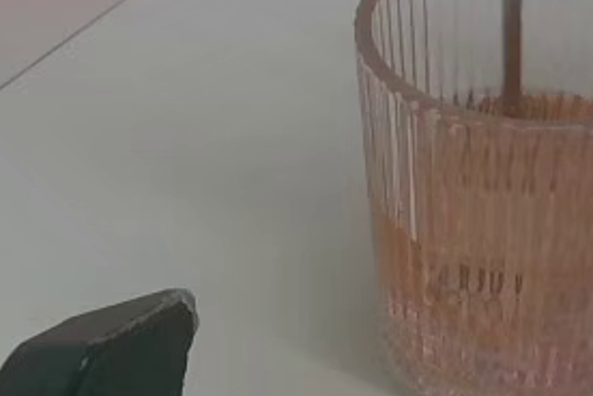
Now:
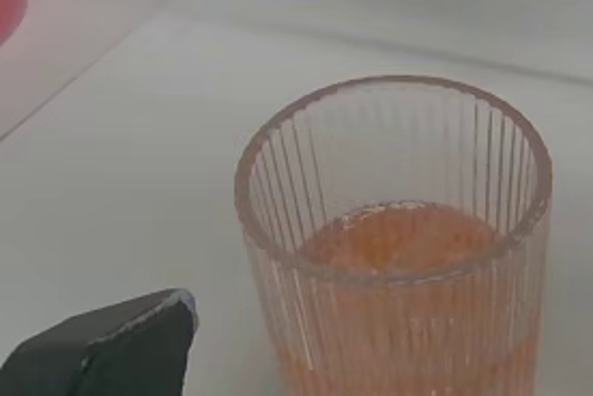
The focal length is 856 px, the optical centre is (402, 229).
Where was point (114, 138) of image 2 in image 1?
[190, 37]
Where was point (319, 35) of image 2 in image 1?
out of view
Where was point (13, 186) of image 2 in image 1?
[84, 77]
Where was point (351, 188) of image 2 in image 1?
[462, 59]
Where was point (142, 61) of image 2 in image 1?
out of view
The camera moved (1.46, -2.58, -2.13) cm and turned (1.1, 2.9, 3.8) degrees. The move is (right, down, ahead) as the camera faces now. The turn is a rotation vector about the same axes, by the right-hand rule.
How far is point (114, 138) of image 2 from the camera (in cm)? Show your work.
In image 1: (190, 37)
Lens distortion: small
Without the rotation = (190, 37) rotated by (-1.1, -2.9, -3.8) degrees = (132, 68)
Parallax in y = 68 − 138 = -70 px
Pixels from centre = 68 − 229 = -161 px
Depth = (focal length × move down − pixels from centre × move ahead) ÷ parallax = (856 × (-2.58) − (-161) × (-2.13)) ÷ (-70) = (-2208.48 − 342.93) ÷ (-70) = -2551.41 ÷ (-70) = 36.4 cm
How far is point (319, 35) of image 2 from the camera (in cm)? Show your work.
In image 1: out of view, so can't triangulate
Depth by eye ≈ 40.2 cm
